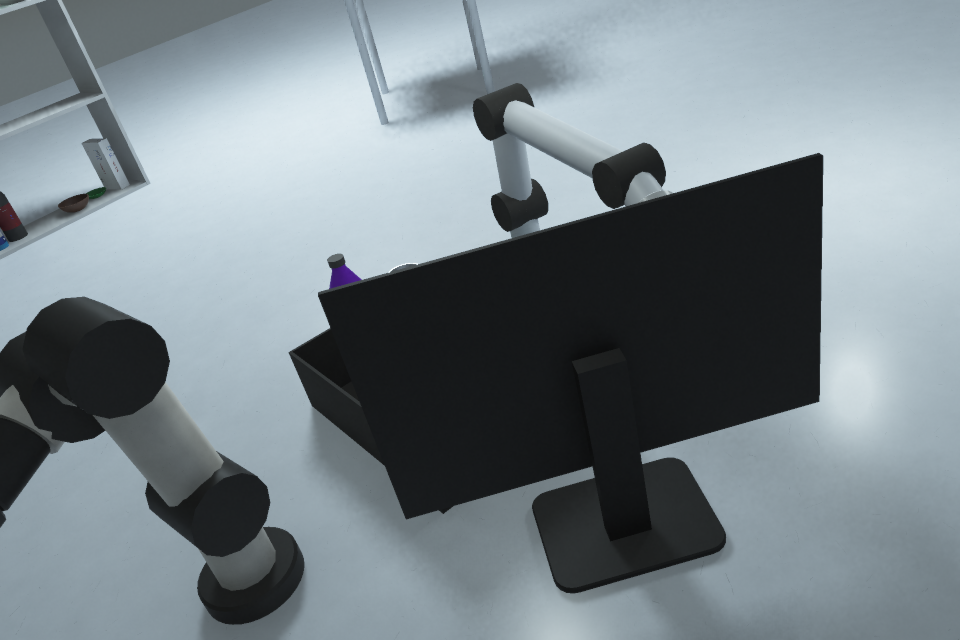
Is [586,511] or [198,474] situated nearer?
[198,474]

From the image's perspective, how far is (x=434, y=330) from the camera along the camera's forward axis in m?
0.815

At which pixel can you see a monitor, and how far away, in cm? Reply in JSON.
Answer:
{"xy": [595, 362], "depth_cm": 85.1}

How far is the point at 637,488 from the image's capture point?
94.3 centimetres

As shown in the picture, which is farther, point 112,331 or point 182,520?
point 182,520

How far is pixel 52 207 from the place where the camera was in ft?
8.969

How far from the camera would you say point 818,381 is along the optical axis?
3.077 ft

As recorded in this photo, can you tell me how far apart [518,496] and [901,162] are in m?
1.162

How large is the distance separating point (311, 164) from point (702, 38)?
4.609ft

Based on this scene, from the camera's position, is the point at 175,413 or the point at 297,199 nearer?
the point at 175,413

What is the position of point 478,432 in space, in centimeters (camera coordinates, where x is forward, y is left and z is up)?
(89.4, 0.2, -12.9)

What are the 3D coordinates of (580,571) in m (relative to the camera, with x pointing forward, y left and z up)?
(0.956, -0.123, -0.309)

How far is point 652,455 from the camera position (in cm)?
110.5

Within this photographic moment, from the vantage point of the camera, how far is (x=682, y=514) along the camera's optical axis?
99.4cm

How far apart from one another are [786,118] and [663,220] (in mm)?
1381

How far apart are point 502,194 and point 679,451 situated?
0.573 metres

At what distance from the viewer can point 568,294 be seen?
0.819m

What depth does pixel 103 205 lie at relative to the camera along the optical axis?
2.605m
